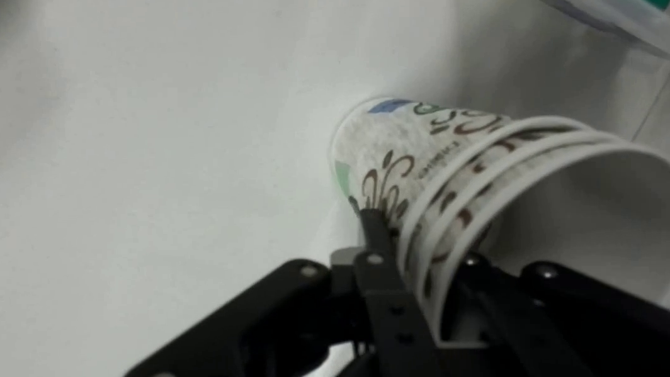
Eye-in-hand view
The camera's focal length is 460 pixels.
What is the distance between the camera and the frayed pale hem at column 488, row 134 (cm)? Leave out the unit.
Can't see any frayed pale hem.
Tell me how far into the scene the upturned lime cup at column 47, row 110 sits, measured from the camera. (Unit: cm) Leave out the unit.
Upturned lime cup not found.
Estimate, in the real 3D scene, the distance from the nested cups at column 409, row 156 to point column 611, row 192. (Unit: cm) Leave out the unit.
7.2
